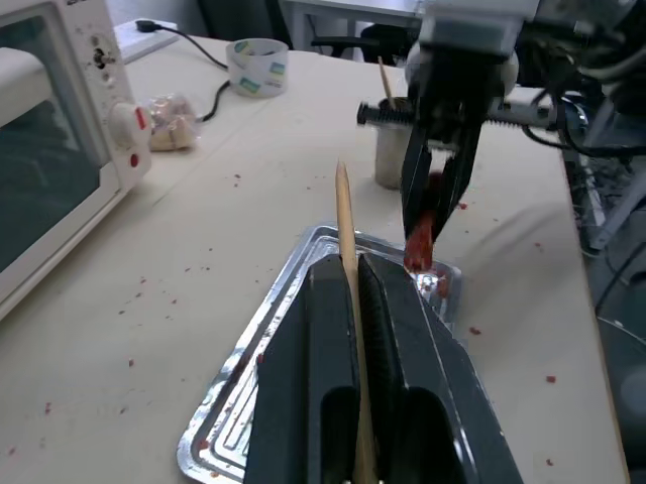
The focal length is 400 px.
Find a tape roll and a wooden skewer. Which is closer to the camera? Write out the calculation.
Tape roll: at (256, 61), depth ≈ 59.7 cm
Wooden skewer: at (364, 458), depth ≈ 6.6 cm
Comparison: 6.6 < 59.7
Closer to the camera: wooden skewer
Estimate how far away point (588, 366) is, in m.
0.29
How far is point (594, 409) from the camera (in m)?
0.26
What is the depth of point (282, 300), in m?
0.31
